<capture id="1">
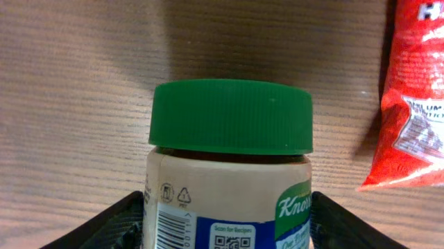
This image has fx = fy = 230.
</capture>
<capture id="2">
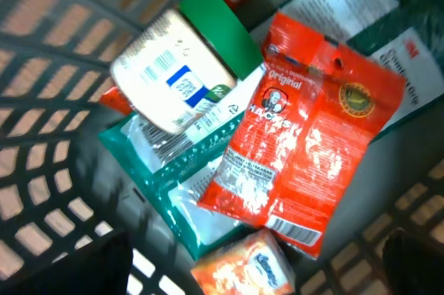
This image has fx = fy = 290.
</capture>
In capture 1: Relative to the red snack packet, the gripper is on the left.
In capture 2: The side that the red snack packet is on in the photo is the right.
